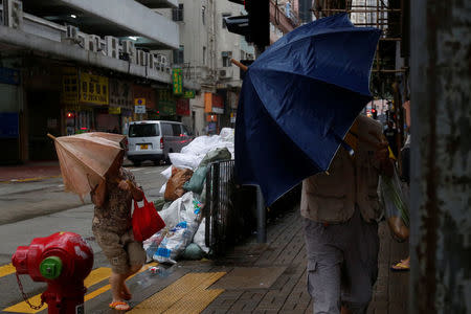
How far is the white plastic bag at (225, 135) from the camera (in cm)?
1032.0
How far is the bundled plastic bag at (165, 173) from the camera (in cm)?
857.8
